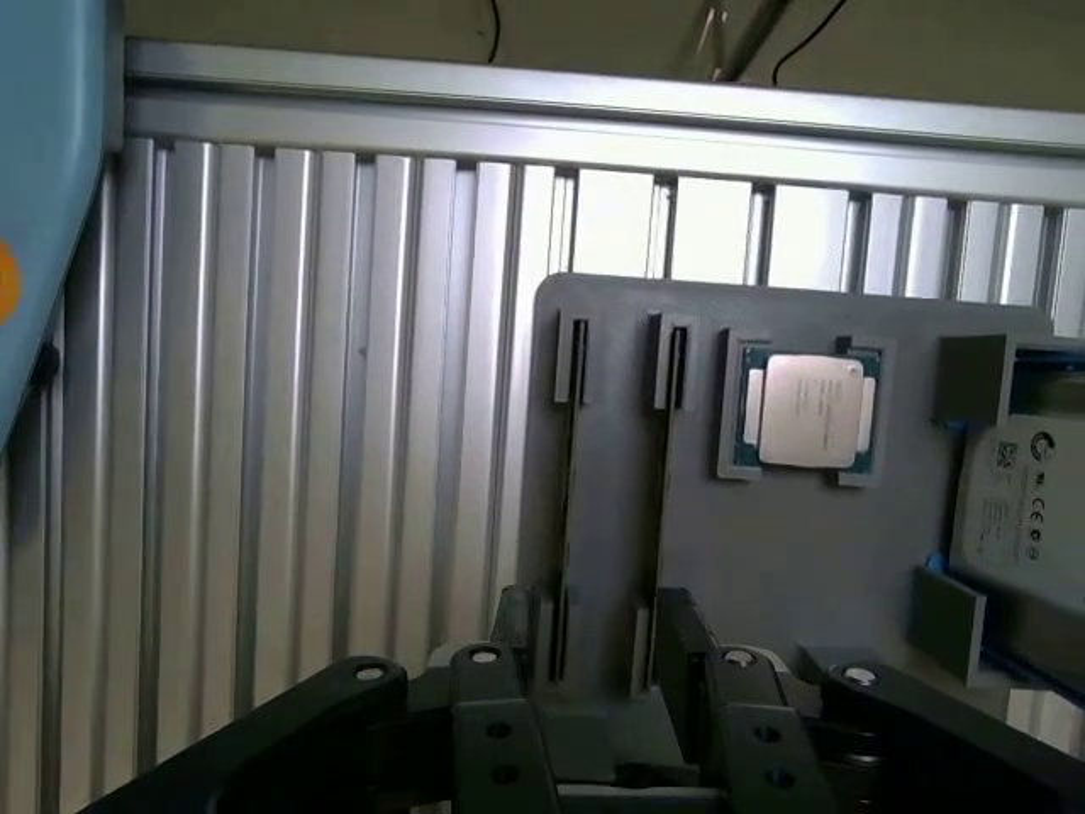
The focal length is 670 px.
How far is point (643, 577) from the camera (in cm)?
26.8
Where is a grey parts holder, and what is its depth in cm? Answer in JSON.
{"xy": [792, 560], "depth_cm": 26.9}
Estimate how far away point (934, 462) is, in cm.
26.6
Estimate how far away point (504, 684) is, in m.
0.096
